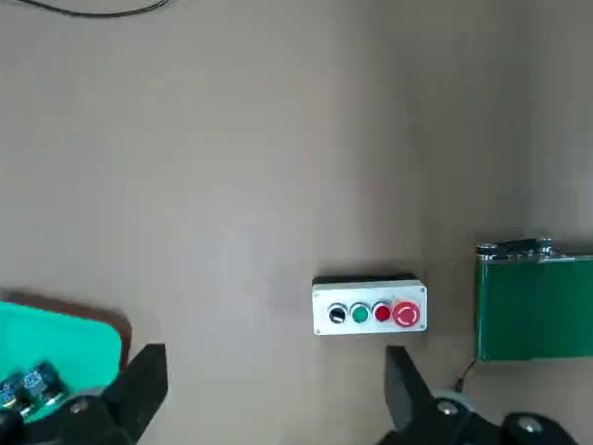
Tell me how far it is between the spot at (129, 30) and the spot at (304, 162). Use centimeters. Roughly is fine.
34 centimeters
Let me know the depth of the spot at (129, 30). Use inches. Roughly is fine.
23 inches
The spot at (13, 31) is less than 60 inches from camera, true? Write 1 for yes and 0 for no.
1
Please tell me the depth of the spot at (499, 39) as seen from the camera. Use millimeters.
560 millimeters
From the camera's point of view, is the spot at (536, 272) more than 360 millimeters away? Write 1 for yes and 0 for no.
1
